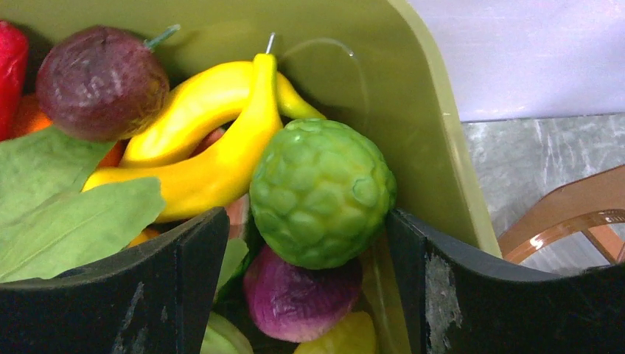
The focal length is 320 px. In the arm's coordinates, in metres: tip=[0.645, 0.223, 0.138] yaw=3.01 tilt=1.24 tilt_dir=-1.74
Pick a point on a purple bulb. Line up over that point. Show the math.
Purple bulb: pixel (298, 295)
Where the gripper would land: (306, 215)
Error right in the picture: about 0.000 m
Error up in the picture: about -0.034 m
Picture right, in the arm's axes = (cos(yaw), sin(yaw)) = (cos(3.01), sin(3.01)) = (-0.991, 0.131)
Picture up, in the arm's axes = (-sin(yaw), cos(yaw)) = (-0.131, -0.991)
Move = error right * picture right + error up * picture up = 0.000 * (-0.991, 0.131) + (-0.034) * (-0.131, -0.991) = (0.004, 0.034) m
Target = tip + move = (0.645, 0.223) + (0.004, 0.034) = (0.649, 0.257) m
Length of the move = sqrt(0.004^2 + 0.034^2) = 0.034 m
Lined up to begin with (within 0.02 m)? 0.034 >= 0.02, so no
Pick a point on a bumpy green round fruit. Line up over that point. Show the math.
Bumpy green round fruit: pixel (320, 192)
Where the gripper would land: (306, 215)
Error right in the picture: about 0.004 m
Error up in the picture: about 0.005 m
Picture right, in the arm's axes = (cos(yaw), sin(yaw)) = (cos(3.01), sin(3.01)) = (-0.991, 0.131)
Picture up, in the arm's axes = (-sin(yaw), cos(yaw)) = (-0.131, -0.991)
Move = error right * picture right + error up * picture up = 0.004 * (-0.991, 0.131) + 0.005 * (-0.131, -0.991) = (-0.005, -0.004) m
Target = tip + move = (0.645, 0.223) + (-0.005, -0.004) = (0.640, 0.219) m
Length of the move = sqrt((-0.005)^2 + (-0.004)^2) = 0.006 m
Lined up to begin with (within 0.02 m)? 0.006 < 0.02, so yes
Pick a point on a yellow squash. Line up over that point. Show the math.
Yellow squash: pixel (214, 147)
Where the gripper would land: (306, 215)
Error right in the picture: about -0.051 m
Error up in the picture: about 0.043 m
Picture right, in the arm's axes = (cos(yaw), sin(yaw)) = (cos(3.01), sin(3.01)) = (-0.991, 0.131)
Picture up, in the arm's axes = (-sin(yaw), cos(yaw)) = (-0.131, -0.991)
Move = error right * picture right + error up * picture up = -0.051 * (-0.991, 0.131) + 0.043 * (-0.131, -0.991) = (0.045, -0.049) m
Target = tip + move = (0.645, 0.223) + (0.045, -0.049) = (0.690, 0.174) m
Length of the move = sqrt(0.045^2 + (-0.049)^2) = 0.067 m
Lined up to begin with (within 0.02 m)? 0.067 >= 0.02, so no
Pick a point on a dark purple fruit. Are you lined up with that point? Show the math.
Dark purple fruit: pixel (99, 81)
Where the gripper would land: (306, 215)
Error right in the picture: about -0.102 m
Error up in the picture: about 0.060 m
Picture right, in the arm's axes = (cos(yaw), sin(yaw)) = (cos(3.01), sin(3.01)) = (-0.991, 0.131)
Picture up, in the arm's axes = (-sin(yaw), cos(yaw)) = (-0.131, -0.991)
Move = error right * picture right + error up * picture up = -0.102 * (-0.991, 0.131) + 0.060 * (-0.131, -0.991) = (0.093, -0.073) m
Target = tip + move = (0.645, 0.223) + (0.093, -0.073) = (0.738, 0.150) m
Length of the move = sqrt(0.093^2 + (-0.073)^2) = 0.118 m
Lined up (within 0.02 m)? 0.118 >= 0.02, so no
